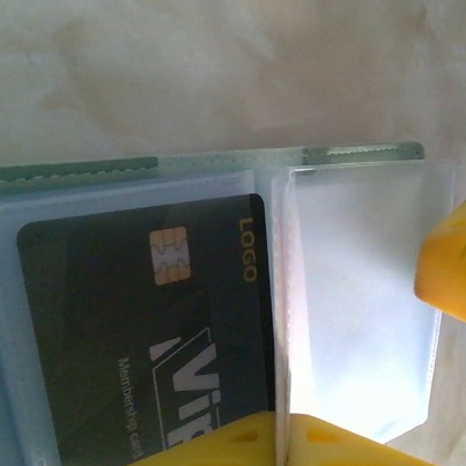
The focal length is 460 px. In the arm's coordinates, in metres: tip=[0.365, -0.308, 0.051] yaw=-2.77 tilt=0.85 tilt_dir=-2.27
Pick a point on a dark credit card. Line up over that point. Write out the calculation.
Dark credit card: pixel (148, 337)
Going straight down, the gripper lands at: (229, 411)
Error right in the picture: about -0.020 m
Error up in the picture: about 0.021 m
Picture right, in the arm's axes = (cos(yaw), sin(yaw)) = (cos(-2.77), sin(-2.77)) = (-0.932, -0.363)
Picture up, in the arm's axes = (-sin(yaw), cos(yaw)) = (0.363, -0.932)
Move = error right * picture right + error up * picture up = -0.020 * (-0.932, -0.363) + 0.021 * (0.363, -0.932) = (0.026, -0.012) m
New position = tip + move = (0.365, -0.308) + (0.026, -0.012) = (0.391, -0.320) m
Distance to move = sqrt(0.026^2 + (-0.012)^2) = 0.029 m
Lined up to begin with (within 0.02 m)? 0.029 >= 0.02, so no
